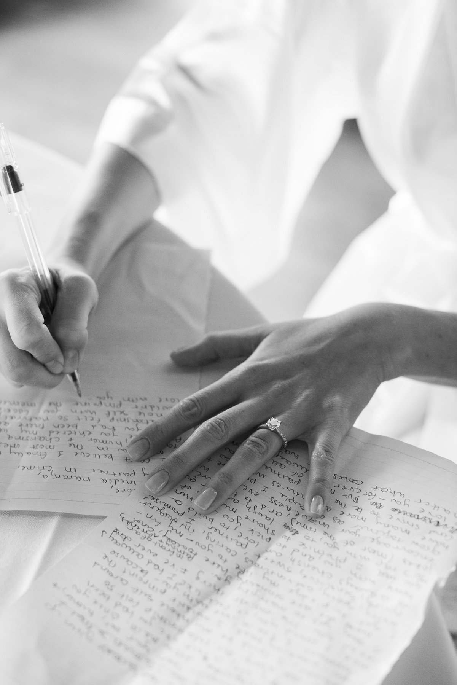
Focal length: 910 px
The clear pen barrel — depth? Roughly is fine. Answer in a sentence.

It's about 50 cm away.

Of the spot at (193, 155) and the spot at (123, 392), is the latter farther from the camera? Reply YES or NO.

NO

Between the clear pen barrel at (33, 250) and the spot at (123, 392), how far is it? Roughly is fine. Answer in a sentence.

I'd say 9 cm.

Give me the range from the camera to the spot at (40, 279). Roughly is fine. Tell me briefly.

About 50 cm.

